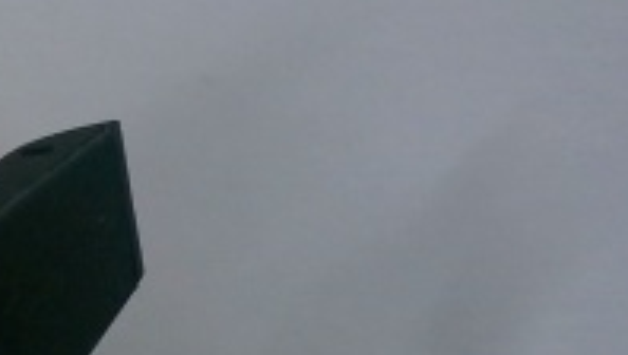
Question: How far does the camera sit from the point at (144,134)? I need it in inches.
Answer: 8.7 in

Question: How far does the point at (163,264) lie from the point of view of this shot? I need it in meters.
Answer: 0.199 m

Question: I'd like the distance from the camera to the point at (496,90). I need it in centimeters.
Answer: 21.4 cm

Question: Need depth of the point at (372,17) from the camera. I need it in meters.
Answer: 0.233 m

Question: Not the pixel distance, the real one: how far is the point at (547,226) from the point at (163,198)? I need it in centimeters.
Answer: 11.1 cm

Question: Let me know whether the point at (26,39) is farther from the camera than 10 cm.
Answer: yes

